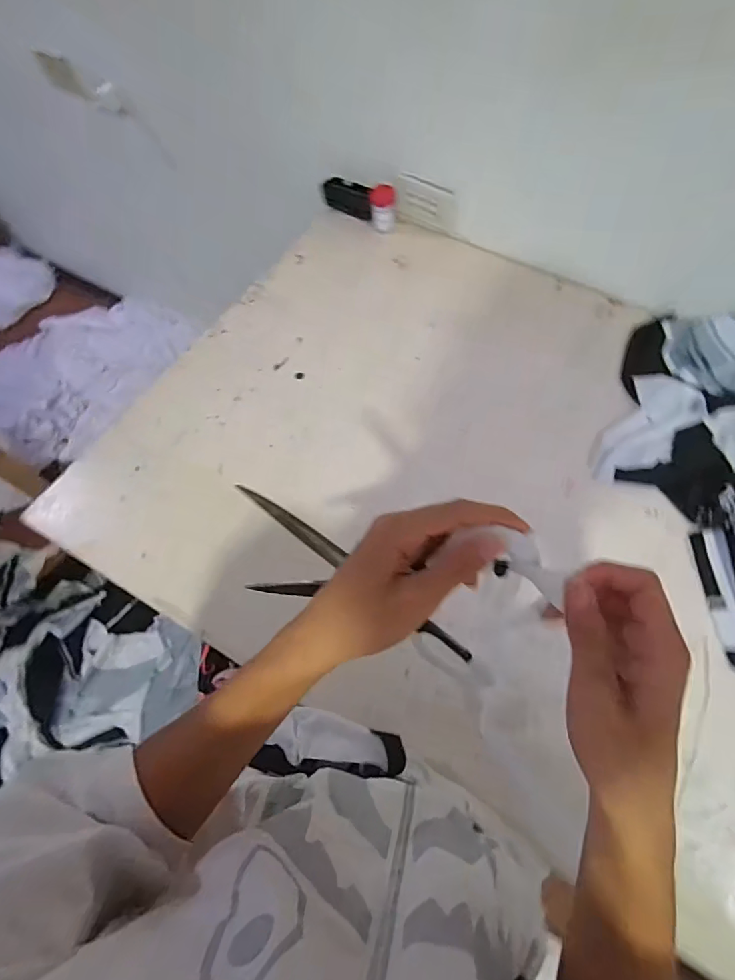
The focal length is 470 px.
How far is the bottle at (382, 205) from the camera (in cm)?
86.2
